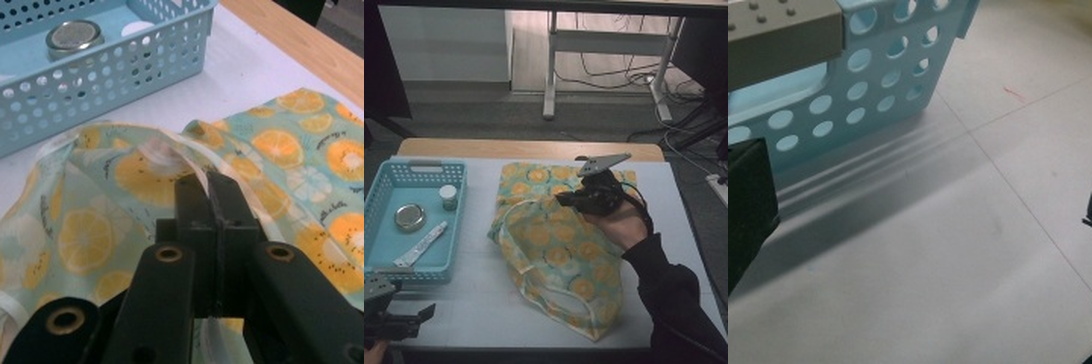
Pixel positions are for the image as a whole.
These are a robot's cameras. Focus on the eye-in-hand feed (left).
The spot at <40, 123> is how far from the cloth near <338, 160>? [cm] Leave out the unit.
28.6
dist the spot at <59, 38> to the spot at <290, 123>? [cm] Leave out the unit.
28.8
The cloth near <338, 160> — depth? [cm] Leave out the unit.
31.1
